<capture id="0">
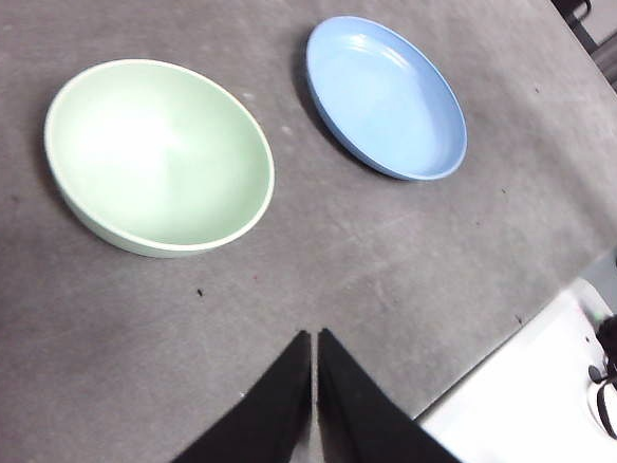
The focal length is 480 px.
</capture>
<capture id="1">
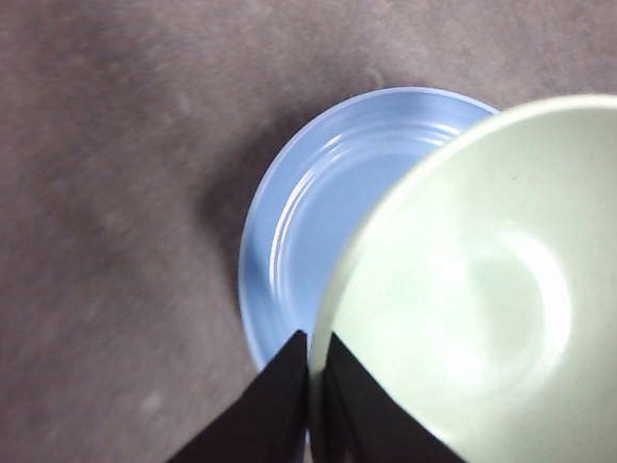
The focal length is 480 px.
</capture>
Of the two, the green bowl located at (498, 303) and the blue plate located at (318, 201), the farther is the blue plate.
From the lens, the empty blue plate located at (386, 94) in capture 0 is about 521 mm away.
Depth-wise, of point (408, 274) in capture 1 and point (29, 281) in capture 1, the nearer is point (408, 274) in capture 1.
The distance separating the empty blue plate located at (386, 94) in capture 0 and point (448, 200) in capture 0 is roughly 133 mm.
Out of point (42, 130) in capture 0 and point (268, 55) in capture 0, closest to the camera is point (42, 130) in capture 0.
